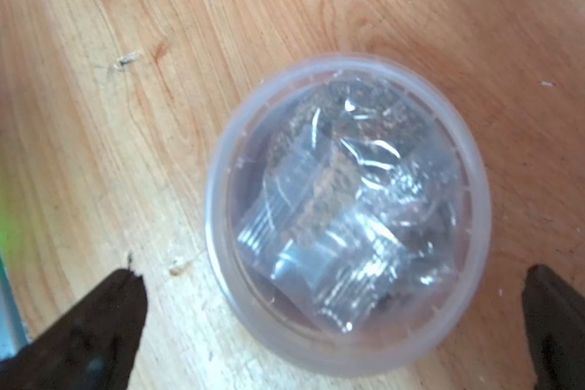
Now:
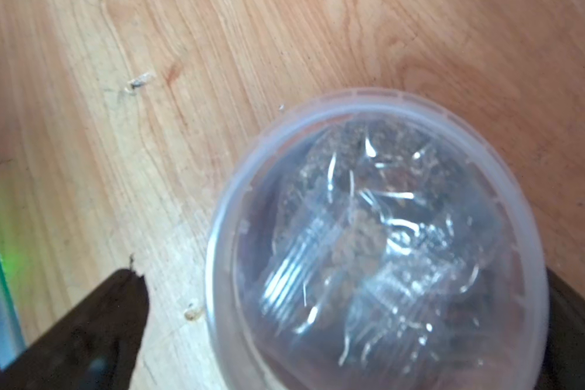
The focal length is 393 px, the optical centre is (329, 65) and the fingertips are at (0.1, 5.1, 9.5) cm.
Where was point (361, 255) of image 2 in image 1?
[338, 190]
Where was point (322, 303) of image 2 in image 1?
[304, 230]
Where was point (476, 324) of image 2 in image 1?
[430, 247]
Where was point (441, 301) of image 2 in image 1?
[404, 229]
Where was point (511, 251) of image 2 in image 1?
[464, 190]
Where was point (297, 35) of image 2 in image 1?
[276, 17]
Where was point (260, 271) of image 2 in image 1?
[251, 203]
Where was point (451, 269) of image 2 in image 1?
[414, 203]
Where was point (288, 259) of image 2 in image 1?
[276, 193]
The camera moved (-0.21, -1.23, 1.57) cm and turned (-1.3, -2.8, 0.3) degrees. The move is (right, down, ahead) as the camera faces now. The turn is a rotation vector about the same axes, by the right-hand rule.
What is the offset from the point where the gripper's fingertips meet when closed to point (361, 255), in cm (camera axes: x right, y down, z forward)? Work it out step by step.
Match in image 1: (338, 190)
Lens distortion: small
Without the rotation = (338, 190) rotated by (1.3, 2.8, -0.3) degrees = (358, 180)
Shift in y = 180 - 255 = -75 px
Pixels from centre = 180 - 65 = 115 px
Depth = (focal length * move down - pixels from centre * move ahead) / shift = (393 * (-1.23) - 115 * 1.57) / (-75) = (-483.39 - 180.55) / (-75) = -663.94 / (-75) = 8.9 cm
Right of the camera ≈ 0.7 cm
Down from the camera ≈ 4.0 cm
Offset = (right, down, depth) - fingertips = (0.7, 4.0, 8.9) - (0.1, 5.1, 9.5) = (0.6, -1.1, -0.6) cm
Is that point where the fingertips would close? maybe
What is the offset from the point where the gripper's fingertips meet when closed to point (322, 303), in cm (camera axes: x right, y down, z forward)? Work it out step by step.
Match in image 1: (304, 230)
Lens distortion: small
Without the rotation = (304, 230) rotated by (1.3, 2.8, -0.3) degrees = (324, 219)
Shift in y = 219 - 303 = -84 px
Pixels from centre = 219 - 65 = 154 px
Depth = (focal length * move down - pixels from centre * move ahead) / shift = (393 * (-1.23) - 154 * 1.57) / (-84) = (-483.39 - 241.78) / (-84) = -725.17 / (-84) = 8.6 cm
Right of the camera ≈ -0.2 cm
Down from the camera ≈ 4.9 cm
Offset = (right, down, depth) - fingertips = (-0.2, 4.9, 8.6) - (0.1, 5.1, 9.5) = (-0.3, -0.2, -0.9) cm
Is that point where the fingertips would close? yes
